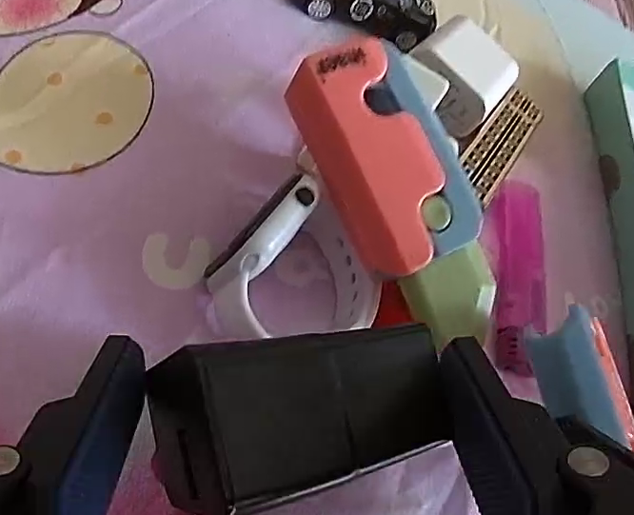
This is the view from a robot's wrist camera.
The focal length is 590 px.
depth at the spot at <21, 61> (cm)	18.0
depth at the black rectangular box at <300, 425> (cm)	9.6
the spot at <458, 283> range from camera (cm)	16.8
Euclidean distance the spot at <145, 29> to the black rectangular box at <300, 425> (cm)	16.9
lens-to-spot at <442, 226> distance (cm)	16.7
